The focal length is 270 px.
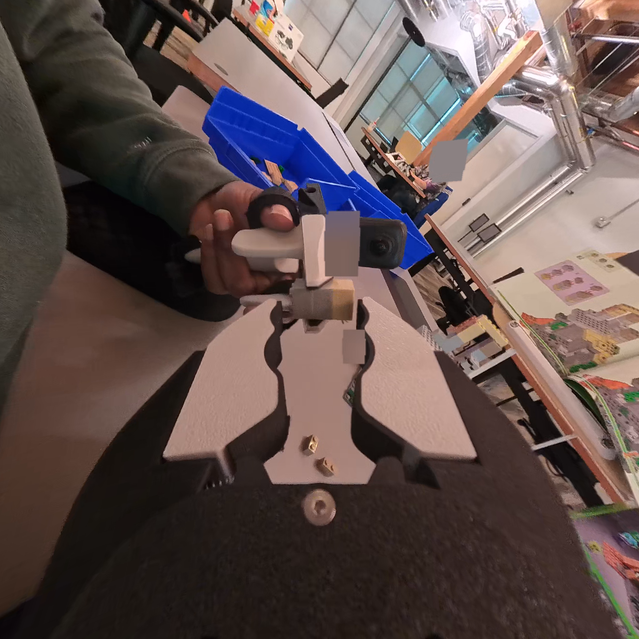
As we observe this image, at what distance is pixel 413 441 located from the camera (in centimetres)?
6.5

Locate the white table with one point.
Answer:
[321,380]

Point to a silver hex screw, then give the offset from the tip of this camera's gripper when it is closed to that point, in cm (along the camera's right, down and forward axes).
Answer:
(318,507), offset (0.0, 4.5, -9.2)

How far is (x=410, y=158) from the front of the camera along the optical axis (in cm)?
312.8

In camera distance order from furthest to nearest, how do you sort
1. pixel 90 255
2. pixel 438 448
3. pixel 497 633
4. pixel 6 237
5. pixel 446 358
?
1. pixel 90 255
2. pixel 6 237
3. pixel 446 358
4. pixel 438 448
5. pixel 497 633

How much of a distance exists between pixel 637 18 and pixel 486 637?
16.299ft

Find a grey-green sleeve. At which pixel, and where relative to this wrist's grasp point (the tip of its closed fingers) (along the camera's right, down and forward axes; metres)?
(114,114), offset (-0.187, -0.178, 0.100)

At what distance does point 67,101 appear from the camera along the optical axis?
236 millimetres

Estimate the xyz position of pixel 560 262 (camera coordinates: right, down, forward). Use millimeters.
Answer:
(430, -102, 477)

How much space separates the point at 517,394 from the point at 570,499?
6.191 feet

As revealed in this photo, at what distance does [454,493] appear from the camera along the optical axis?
0.180 feet

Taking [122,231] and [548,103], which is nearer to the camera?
[122,231]

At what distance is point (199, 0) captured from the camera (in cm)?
373.1

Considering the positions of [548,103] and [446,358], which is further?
[548,103]

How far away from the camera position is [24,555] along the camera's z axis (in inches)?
5.02

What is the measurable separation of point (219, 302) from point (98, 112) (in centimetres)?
19.7

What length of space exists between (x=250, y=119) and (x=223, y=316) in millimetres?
463

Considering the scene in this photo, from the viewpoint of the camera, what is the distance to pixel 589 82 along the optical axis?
3.41 meters

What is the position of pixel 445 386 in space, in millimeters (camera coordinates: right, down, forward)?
(37, 20, 79)

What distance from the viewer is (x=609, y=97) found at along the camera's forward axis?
319.7cm
